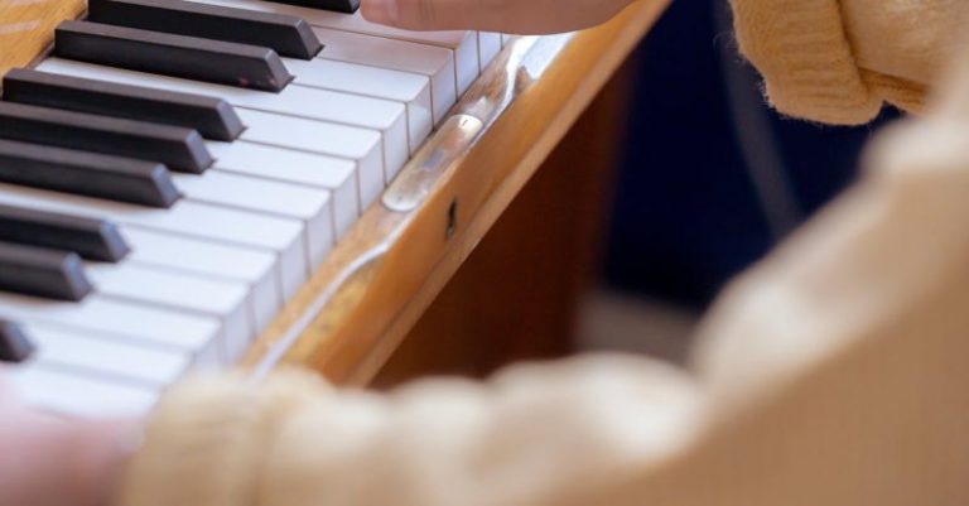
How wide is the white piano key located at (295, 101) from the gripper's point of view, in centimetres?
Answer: 2.1 centimetres
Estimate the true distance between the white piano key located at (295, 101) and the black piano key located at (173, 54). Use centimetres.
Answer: 5.2 centimetres
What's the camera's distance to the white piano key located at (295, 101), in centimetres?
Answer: 86.9 centimetres
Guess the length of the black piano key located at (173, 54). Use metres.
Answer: 0.088 metres
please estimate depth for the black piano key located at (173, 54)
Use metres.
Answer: 0.886 metres
